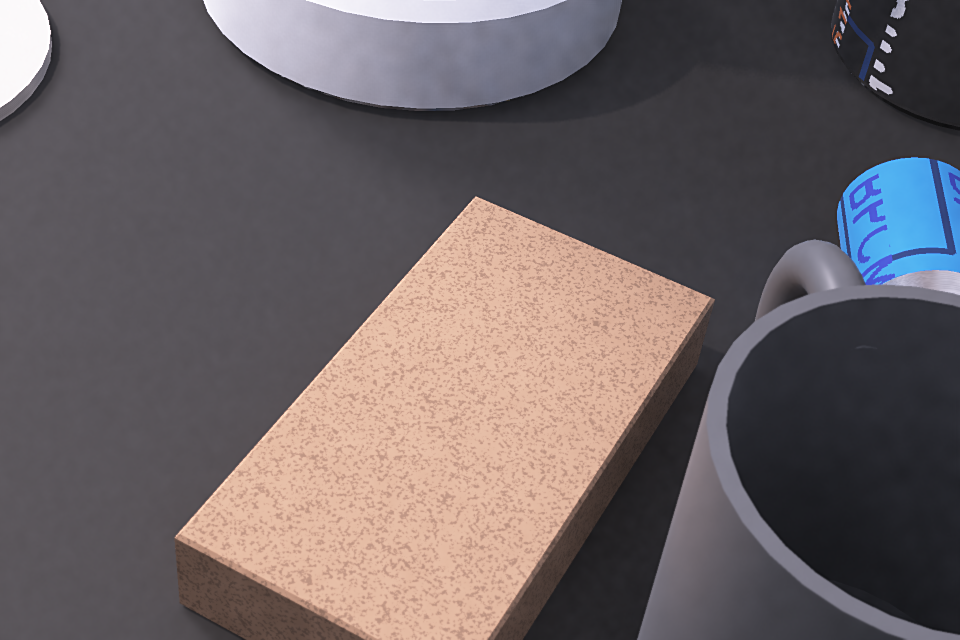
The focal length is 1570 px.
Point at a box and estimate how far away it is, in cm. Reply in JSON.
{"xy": [449, 446], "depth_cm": 30.8}
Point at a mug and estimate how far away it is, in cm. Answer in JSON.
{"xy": [823, 469], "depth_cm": 29.3}
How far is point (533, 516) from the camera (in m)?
0.298
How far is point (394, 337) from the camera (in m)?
0.327
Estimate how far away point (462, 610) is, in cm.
28.2
